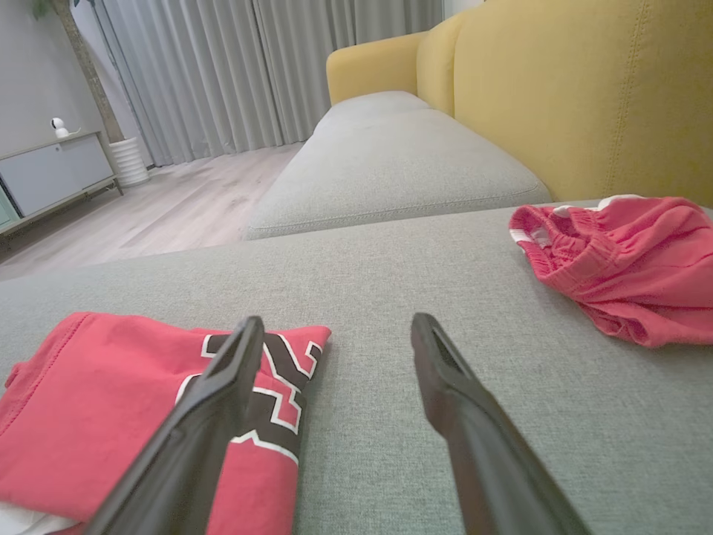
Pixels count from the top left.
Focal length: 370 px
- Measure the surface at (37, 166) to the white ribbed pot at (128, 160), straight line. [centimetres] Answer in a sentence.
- It comes to 96.8 centimetres.
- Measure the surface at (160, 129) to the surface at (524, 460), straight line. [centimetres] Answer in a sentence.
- It comes to 436.2 centimetres.
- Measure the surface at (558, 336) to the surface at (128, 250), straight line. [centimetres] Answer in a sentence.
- It comes to 185.7 centimetres.
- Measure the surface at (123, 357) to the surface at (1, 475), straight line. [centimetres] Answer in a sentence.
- It comes to 8.3 centimetres.
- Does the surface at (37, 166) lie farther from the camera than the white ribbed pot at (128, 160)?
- No.
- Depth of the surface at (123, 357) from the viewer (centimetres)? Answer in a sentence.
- The camera is 21.2 centimetres from the surface at (123, 357).
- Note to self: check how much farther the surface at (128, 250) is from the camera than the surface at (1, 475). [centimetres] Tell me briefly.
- Around 148.5 centimetres, I think.
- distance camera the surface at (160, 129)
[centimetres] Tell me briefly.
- Around 366.2 centimetres.
